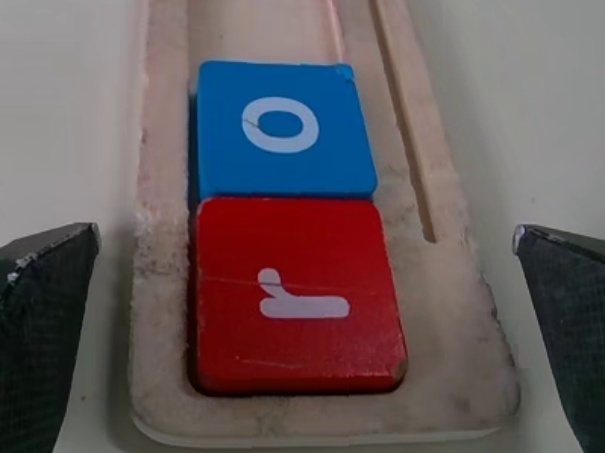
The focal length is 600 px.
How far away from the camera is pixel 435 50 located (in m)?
0.135

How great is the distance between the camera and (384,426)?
87 millimetres

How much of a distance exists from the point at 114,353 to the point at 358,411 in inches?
1.48

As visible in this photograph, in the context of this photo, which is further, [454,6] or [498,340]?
[454,6]

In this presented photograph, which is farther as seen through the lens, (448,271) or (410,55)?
(410,55)

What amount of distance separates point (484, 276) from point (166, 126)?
0.062 metres

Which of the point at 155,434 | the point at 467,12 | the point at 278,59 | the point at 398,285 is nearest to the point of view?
the point at 155,434

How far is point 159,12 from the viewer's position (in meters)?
0.121

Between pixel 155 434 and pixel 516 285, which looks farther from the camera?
pixel 516 285

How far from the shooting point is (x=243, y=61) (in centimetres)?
12.1

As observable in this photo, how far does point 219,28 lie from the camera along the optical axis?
0.124m

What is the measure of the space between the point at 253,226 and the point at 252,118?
0.071ft

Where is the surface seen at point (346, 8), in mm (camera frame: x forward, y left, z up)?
(133, -10, 49)

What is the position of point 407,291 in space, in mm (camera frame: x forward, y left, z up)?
(100, -17, -11)

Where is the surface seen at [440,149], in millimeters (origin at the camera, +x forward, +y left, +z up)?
(117, -26, 15)

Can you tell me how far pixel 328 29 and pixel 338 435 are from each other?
0.086 meters

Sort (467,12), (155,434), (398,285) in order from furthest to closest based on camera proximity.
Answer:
(467,12) > (398,285) > (155,434)

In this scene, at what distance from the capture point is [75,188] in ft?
0.331

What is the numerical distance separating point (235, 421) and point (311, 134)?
0.050 metres

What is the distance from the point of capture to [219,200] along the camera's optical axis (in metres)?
0.095

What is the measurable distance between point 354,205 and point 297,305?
2.1cm

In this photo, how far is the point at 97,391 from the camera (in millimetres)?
87

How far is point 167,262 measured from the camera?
9.2 centimetres
